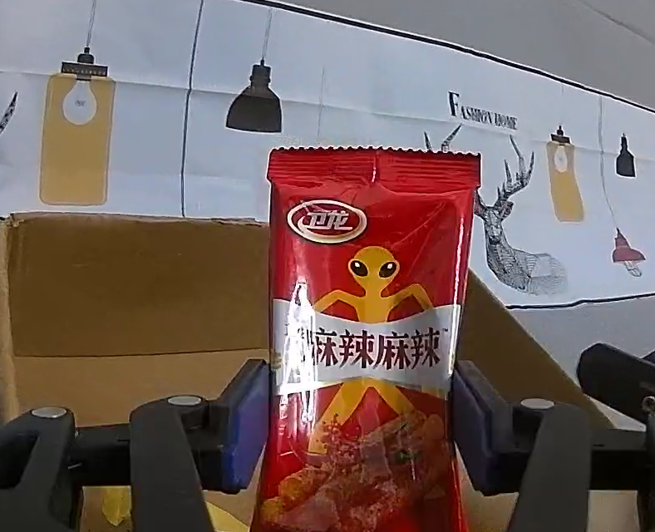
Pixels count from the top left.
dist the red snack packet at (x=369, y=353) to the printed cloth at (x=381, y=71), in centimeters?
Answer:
54.0 cm.
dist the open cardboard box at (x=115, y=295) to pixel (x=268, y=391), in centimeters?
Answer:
22.3 cm.
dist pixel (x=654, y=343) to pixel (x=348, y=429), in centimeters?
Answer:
66.7 cm.
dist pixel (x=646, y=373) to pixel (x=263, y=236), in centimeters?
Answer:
23.2 cm.
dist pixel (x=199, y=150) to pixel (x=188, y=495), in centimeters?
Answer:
50.5 cm.
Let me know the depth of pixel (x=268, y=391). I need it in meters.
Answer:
0.142 m.
